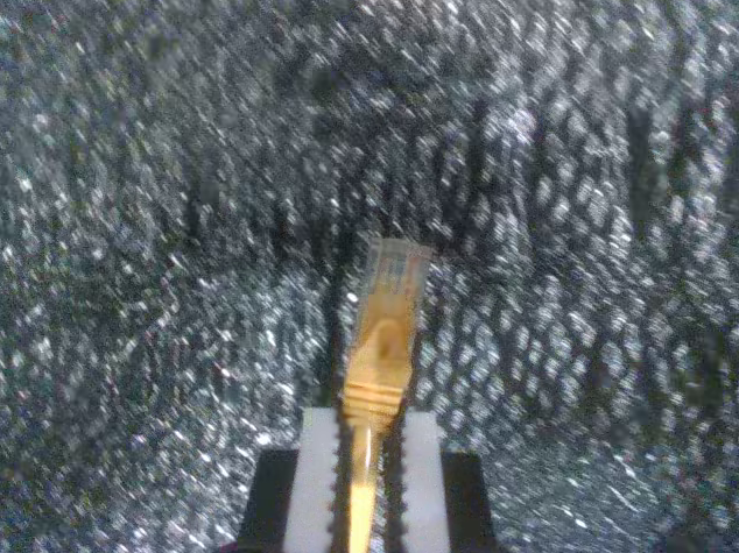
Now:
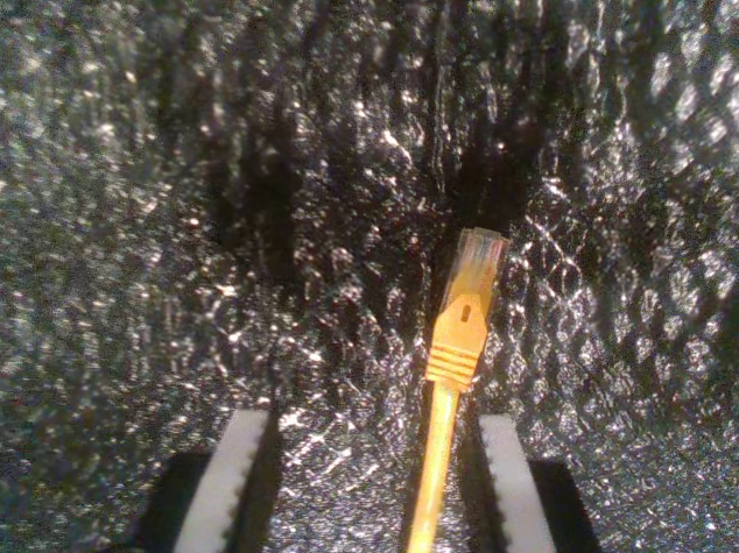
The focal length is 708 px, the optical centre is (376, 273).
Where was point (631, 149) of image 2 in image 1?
[522, 239]
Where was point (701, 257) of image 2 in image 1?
[569, 315]
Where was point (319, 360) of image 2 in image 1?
[287, 391]
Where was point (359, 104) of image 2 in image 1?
[331, 199]
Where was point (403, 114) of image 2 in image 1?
[363, 208]
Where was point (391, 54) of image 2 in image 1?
[356, 166]
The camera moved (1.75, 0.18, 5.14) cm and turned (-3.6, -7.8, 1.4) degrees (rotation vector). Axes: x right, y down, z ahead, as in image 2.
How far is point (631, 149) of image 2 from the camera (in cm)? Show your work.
In image 1: (522, 239)
Lens distortion: small
Corrected for the turn = (522, 239) rotated by (3.6, 7.8, -1.4) degrees = (626, 187)
Shift in y = 187 - 149 = 38 px
Pixels from centre = 187 - 273 = -86 px
Depth = (focal length * move down - pixels from centre * move ahead) / shift = (708 * 0.18 - (-86) * 5.14) / 38 = (127.44 - (-442.04)) / 38 = 569.48 / 38 = 15.0 cm
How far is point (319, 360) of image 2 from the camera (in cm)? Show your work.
In image 1: (287, 391)
Lens distortion: small
Corrected for the turn = (287, 391) rotated by (3.6, 7.8, -1.4) degrees = (387, 346)
Shift in x = 387 - 319 = 68 px
Pixels from centre = 387 - 376 = 11 px
Depth = (focal length * move right - pixels from centre * move ahead) / shift = (708 * 1.75 - 11 * 5.14) / 68 = (1239 - 56.54) / 68 = 1182.46 / 68 = 17.4 cm
